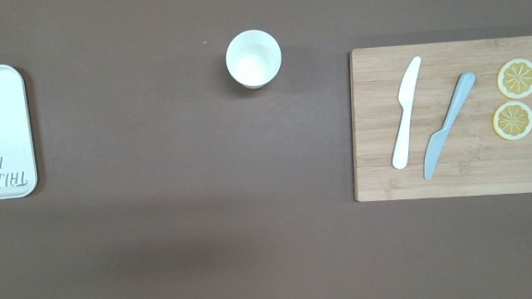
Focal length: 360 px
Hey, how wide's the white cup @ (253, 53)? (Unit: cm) ~7.8 cm
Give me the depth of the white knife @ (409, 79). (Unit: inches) ~21.6 in
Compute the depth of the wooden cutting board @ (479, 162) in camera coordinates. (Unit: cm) ~55.5 cm
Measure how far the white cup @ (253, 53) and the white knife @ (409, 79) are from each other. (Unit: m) ~0.246 m
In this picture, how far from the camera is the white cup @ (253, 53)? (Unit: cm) ~52.6 cm
